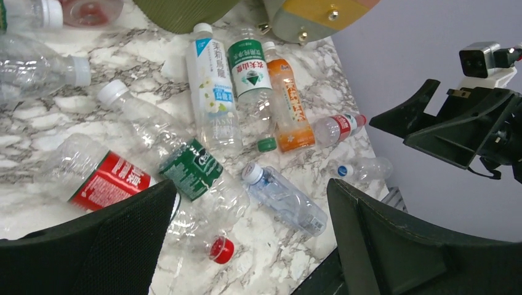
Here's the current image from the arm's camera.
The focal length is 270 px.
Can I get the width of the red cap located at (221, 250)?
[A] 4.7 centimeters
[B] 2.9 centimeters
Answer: B
